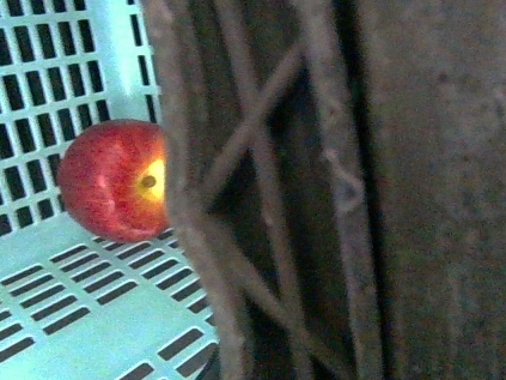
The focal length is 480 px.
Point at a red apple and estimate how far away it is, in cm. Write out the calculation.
Location: (116, 180)
Edges: (108, 121), (113, 240)
Size in pixels = √((113 − 108)² + (240 − 121)²) = 119 px
True size ≈ 6.7 cm
Depth = focal length × true size ÷ size in pixels = 480 × 6.7 ÷ 119 = 27.0 cm
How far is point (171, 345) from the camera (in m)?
0.230
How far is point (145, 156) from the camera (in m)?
0.270
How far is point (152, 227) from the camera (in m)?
0.260
